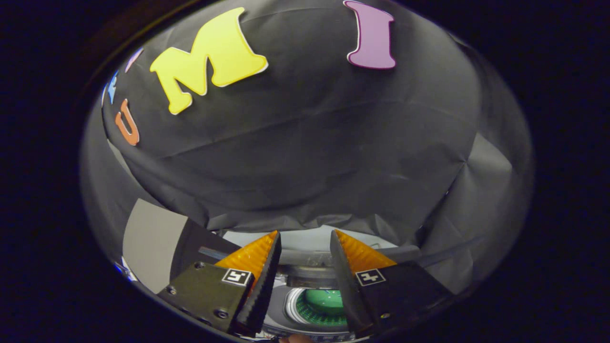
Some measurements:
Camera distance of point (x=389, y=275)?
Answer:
about 61 mm
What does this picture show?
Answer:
A fisheye view past two orange-and-black gripper fingers shows colourful letters on a wrinkled dark backdrop, with a round green object near the bottom.
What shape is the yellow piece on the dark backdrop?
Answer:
The letter M
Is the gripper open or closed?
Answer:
Open
